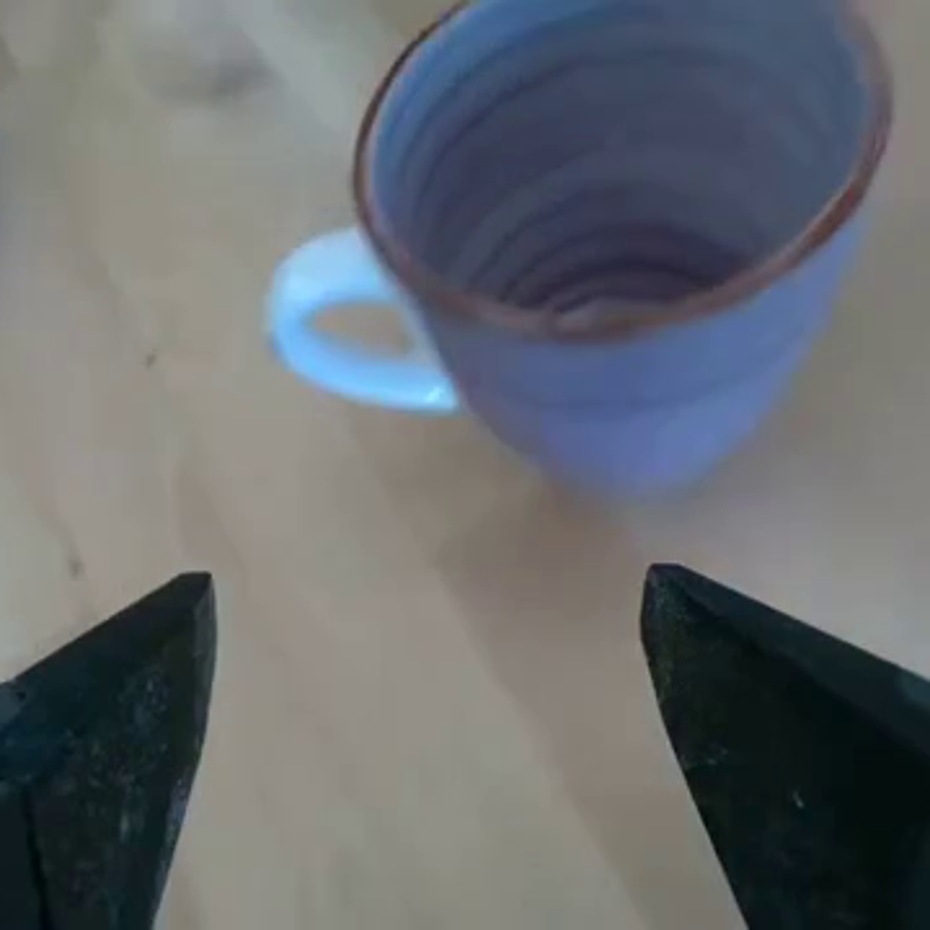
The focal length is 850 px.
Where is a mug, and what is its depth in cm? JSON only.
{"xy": [623, 145], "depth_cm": 18.3}
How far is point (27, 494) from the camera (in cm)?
28.2
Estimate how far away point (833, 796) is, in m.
0.073
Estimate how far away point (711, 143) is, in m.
0.176
